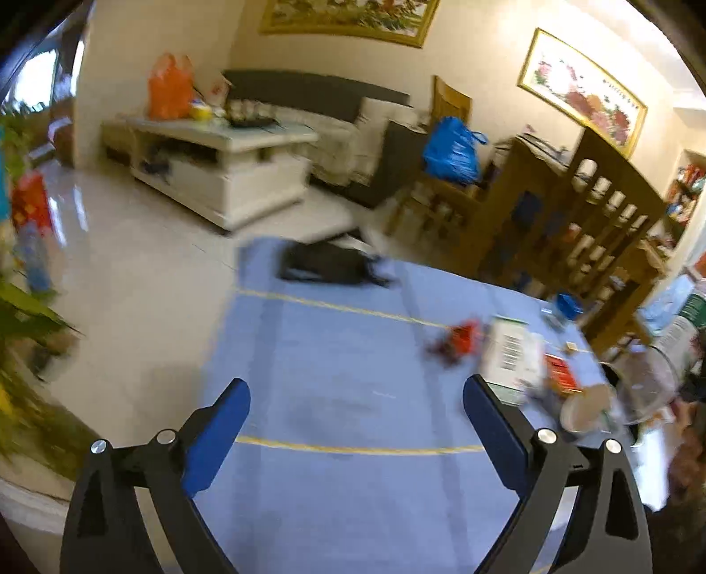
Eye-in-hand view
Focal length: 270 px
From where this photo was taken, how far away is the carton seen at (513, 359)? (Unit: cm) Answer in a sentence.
From the lens, the carton seen at (513, 359) is about 25.8 centimeters away.
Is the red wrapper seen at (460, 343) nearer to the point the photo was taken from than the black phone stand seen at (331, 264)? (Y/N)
Y.
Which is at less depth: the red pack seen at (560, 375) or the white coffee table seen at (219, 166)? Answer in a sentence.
Of the red pack seen at (560, 375) and the white coffee table seen at (219, 166), the camera is closer to the red pack.
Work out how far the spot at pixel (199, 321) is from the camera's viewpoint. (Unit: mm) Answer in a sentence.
The depth of the spot at pixel (199, 321) is 748 millimeters.
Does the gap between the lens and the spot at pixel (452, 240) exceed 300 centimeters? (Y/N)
N.
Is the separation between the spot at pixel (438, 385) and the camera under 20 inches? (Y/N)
Y.
